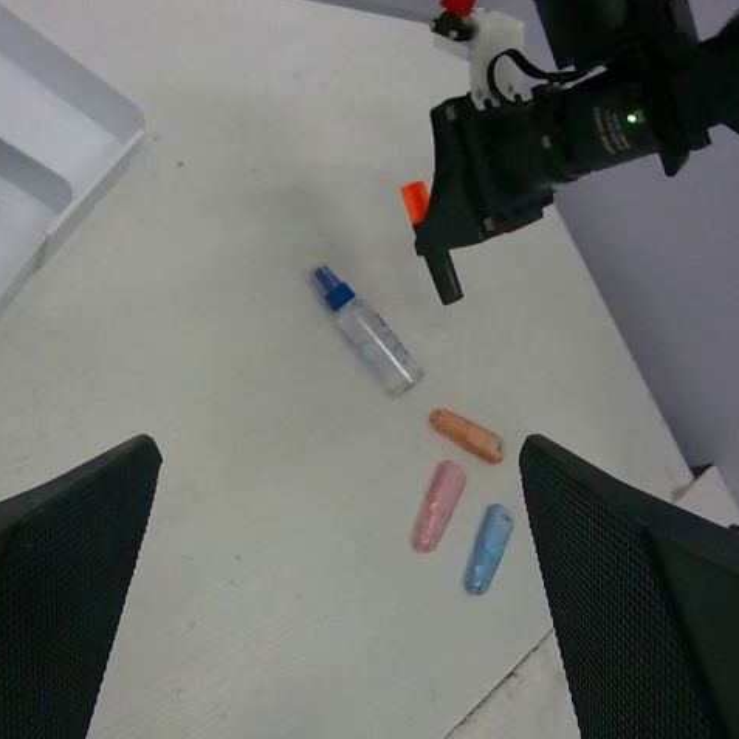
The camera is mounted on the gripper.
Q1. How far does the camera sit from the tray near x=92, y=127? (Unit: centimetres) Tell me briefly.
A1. Relative to the camera, the tray near x=92, y=127 sits at a depth of 45.0cm.

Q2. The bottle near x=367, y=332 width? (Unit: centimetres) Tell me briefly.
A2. Width-wise, the bottle near x=367, y=332 comes in at 3.6cm.

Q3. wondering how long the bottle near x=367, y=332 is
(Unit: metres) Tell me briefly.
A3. The true length of the bottle near x=367, y=332, not its pixel size, is 0.131m.

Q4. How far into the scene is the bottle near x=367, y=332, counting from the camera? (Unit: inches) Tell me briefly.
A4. Seen from the camera, the bottle near x=367, y=332 lies at a depth of 20.3in.

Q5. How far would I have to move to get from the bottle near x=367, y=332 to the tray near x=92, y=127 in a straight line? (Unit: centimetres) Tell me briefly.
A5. Measured point to point, the bottle near x=367, y=332 and the tray near x=92, y=127 are 26.4cm apart.

